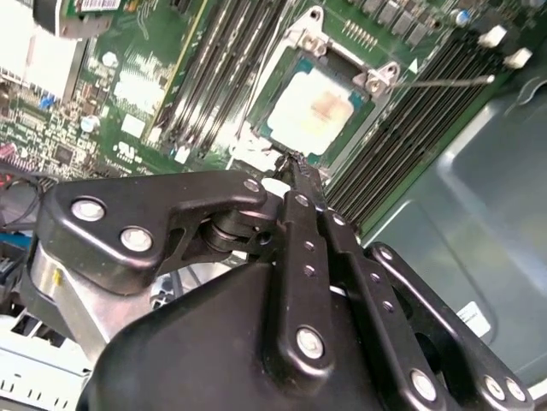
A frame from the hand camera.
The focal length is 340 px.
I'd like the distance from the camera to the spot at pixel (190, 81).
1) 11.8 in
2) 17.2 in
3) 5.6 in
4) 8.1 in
4)

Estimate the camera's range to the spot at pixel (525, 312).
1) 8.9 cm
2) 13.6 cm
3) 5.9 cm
2)

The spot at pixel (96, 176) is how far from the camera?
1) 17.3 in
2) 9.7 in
2)

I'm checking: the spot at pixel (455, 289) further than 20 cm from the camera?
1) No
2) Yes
1)

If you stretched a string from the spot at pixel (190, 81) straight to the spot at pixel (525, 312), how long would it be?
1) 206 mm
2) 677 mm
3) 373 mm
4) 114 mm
1)

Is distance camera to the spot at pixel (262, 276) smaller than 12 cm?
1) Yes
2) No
1)

